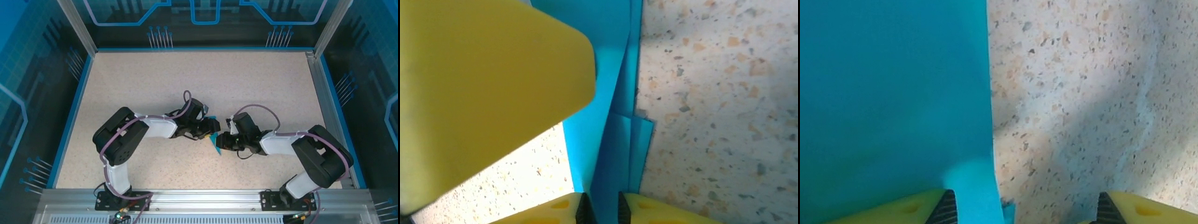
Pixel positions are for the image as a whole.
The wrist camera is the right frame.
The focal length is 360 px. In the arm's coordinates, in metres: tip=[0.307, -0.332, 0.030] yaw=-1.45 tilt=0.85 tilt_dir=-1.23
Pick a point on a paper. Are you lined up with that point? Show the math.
Paper: pixel (854, 37)
Spot straight below the gripper: (984, 182)
Error right in the image ≈ -0.030 m
Error up in the image ≈ 0.047 m
Image right, in the arm's axes = (cos(yaw), sin(yaw)) = (cos(-1.45), sin(-1.45)) = (0.121, -0.993)
Image up, in the arm's axes = (-sin(yaw), cos(yaw)) = (0.993, 0.121)
Move = error right × image right + error up × image up = -0.030 × (0.121, -0.993) + 0.047 × (0.993, 0.121) = (0.043, 0.035) m
Goal = tip + move = (0.307, -0.332) + (0.043, 0.035) = (0.350, -0.297) m
Length of the move = √(0.043² + 0.035²) = 0.055 m
Lined up (within 0.02 m)? 0.055 ≥ 0.02, so no
